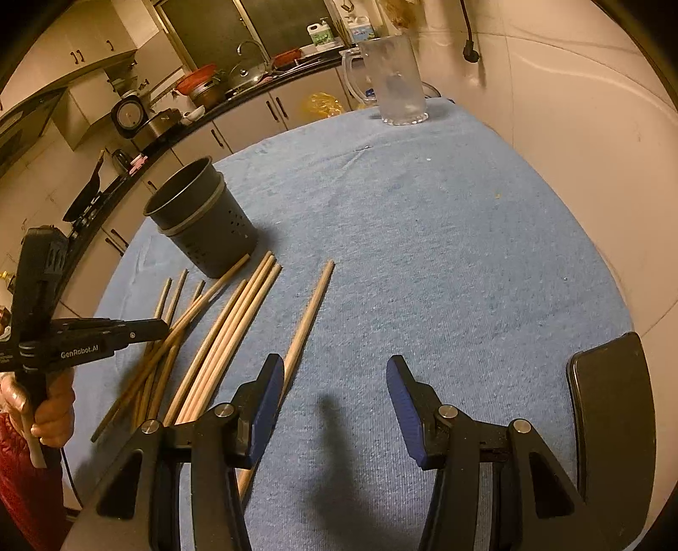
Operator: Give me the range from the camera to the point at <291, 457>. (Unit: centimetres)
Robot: 13.3 centimetres.
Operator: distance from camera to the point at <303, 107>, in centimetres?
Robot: 60.1 centimetres.
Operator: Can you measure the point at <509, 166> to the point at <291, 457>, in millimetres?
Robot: 330 millimetres.
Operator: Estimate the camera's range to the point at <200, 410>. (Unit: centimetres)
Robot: 16.3 centimetres.
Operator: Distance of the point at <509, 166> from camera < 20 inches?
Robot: Yep.
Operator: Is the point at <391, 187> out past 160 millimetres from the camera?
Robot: Yep.
